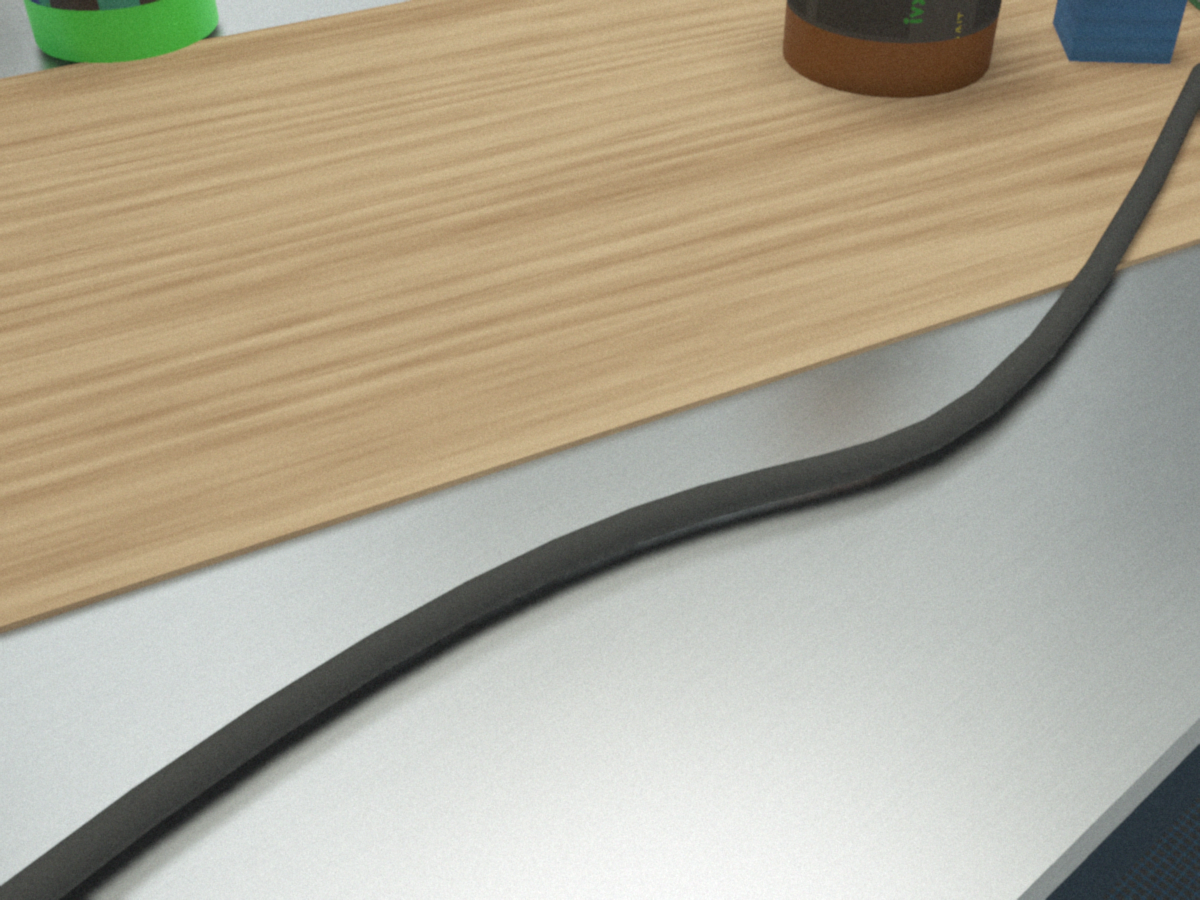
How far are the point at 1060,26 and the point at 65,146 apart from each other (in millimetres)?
273

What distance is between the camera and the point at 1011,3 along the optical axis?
39.9 centimetres

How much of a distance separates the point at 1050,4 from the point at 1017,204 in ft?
0.415

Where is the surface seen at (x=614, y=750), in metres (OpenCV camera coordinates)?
(0.002, 0.043, 0.190)

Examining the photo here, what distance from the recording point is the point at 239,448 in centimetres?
24.1

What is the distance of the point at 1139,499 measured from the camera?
23.0 centimetres

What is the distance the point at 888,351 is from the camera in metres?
0.264

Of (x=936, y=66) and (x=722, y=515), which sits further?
(x=936, y=66)

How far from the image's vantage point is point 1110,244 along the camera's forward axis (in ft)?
0.920

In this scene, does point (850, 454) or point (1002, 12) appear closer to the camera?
point (850, 454)

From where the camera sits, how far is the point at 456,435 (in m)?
0.243

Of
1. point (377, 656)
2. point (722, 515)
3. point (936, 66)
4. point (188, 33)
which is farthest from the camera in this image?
point (188, 33)

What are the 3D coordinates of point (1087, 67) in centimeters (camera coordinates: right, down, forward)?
(13.4, -10.5, 36.3)

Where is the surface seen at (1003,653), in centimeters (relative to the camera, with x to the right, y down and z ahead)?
(6.2, 3.1, 20.3)

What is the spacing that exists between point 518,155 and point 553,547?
0.480ft

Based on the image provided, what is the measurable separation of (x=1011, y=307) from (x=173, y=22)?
9.69 inches

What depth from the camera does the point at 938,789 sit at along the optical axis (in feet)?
0.604

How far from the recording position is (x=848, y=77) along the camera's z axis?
0.350m

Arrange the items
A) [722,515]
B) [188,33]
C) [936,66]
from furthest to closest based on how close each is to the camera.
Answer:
[188,33] > [936,66] > [722,515]

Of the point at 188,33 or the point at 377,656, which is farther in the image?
the point at 188,33

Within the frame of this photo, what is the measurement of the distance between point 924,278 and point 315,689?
16.0 cm

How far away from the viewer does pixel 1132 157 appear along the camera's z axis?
32.3 centimetres

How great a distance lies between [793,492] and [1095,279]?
9.2 centimetres
